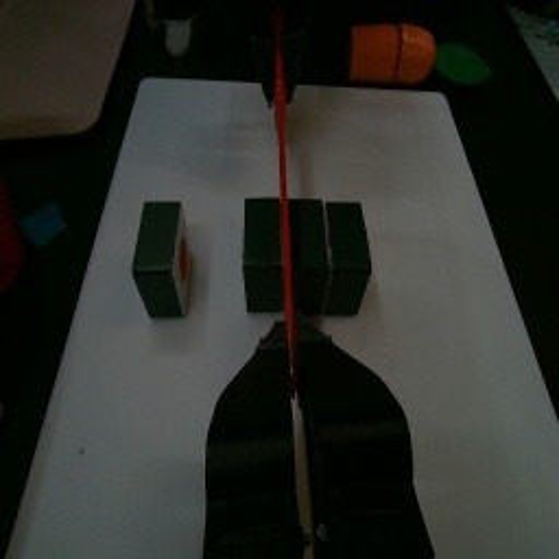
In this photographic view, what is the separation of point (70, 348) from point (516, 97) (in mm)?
362

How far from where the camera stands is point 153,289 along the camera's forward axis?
0.166 metres

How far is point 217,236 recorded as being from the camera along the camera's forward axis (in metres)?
0.211

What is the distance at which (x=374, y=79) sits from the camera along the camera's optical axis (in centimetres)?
28.1

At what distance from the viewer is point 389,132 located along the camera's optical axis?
10.17 inches

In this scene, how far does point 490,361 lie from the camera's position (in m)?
0.182

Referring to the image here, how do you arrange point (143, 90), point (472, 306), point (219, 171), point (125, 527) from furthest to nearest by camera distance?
point (143, 90) → point (219, 171) → point (472, 306) → point (125, 527)

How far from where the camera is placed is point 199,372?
174 millimetres

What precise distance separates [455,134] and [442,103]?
0.029m

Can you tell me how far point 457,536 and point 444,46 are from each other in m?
0.306

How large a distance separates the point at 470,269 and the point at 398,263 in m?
0.045

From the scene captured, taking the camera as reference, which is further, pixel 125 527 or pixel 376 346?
pixel 376 346

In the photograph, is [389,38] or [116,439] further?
[389,38]

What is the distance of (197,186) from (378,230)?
12.2cm

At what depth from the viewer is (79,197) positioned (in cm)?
22.2

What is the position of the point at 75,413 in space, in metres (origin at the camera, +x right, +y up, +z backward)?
(-0.100, -0.047, -0.163)

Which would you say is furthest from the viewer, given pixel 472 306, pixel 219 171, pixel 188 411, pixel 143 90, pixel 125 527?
pixel 143 90

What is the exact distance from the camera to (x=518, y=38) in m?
0.321

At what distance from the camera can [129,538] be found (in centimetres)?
14.2

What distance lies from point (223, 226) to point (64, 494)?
133mm

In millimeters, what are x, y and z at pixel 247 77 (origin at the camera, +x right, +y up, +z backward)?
(-27, 131, -281)

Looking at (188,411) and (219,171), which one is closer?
(188,411)

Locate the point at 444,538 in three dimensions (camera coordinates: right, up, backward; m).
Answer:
(0.072, -0.083, -0.147)
